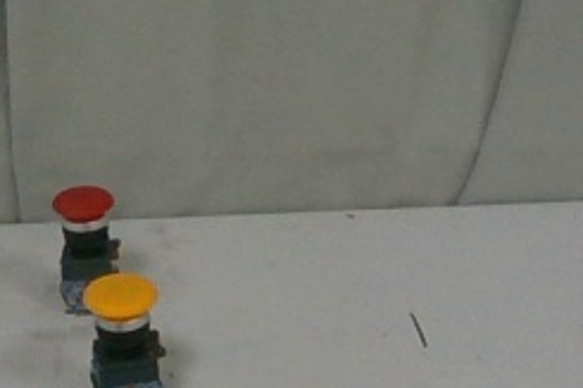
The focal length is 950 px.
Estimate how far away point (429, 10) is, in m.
0.623
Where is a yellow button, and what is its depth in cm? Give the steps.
Pixel: (115, 296)
Endpoints: (84, 297), (155, 297)
Size in the image = 155 - 84 = 71 px
Physical size: about 3.6 cm
Distance = focal length * physical size / size in the image = 950 * 3.6 / 71 = 48.2 cm
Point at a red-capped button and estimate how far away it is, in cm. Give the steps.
Pixel: (79, 205)
Endpoints: (53, 204), (113, 204)
Size in the image = 113 - 53 = 60 px
Physical size: about 3.7 cm
Distance = focal length * physical size / size in the image = 950 * 3.7 / 60 = 58.6 cm
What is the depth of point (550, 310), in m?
0.601
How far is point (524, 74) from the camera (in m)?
0.643
